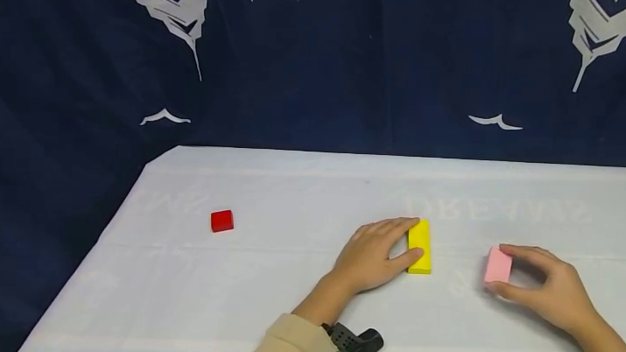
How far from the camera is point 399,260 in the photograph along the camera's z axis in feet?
1.763

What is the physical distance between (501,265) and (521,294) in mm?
54

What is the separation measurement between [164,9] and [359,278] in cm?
47.7

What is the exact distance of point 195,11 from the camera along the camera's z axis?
586 mm

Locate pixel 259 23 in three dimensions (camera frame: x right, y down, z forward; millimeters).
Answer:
(-70, -228, 571)

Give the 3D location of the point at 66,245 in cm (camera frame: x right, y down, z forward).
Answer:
(-32.9, 10.5, 62.1)

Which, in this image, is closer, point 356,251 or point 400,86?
point 356,251

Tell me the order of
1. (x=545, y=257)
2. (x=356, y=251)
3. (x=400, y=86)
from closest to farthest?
(x=545, y=257) → (x=356, y=251) → (x=400, y=86)

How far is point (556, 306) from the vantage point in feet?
1.421

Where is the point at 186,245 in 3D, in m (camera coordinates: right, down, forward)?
(-0.179, 0.110, 0.636)

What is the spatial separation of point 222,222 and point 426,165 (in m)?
0.348

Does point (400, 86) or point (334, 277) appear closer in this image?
point (334, 277)

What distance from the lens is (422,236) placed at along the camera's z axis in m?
0.581

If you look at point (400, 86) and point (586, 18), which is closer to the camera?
point (586, 18)

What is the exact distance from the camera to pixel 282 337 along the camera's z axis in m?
0.454

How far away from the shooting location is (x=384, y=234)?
56.0cm

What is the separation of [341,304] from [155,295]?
0.253 meters

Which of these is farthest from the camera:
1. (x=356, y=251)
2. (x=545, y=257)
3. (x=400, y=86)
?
(x=400, y=86)

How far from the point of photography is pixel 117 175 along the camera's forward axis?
70.6cm

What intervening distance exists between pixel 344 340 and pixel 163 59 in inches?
20.19

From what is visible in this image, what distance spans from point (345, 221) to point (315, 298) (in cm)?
16.0

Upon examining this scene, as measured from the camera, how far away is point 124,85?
66.2 centimetres

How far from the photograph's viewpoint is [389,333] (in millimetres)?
489
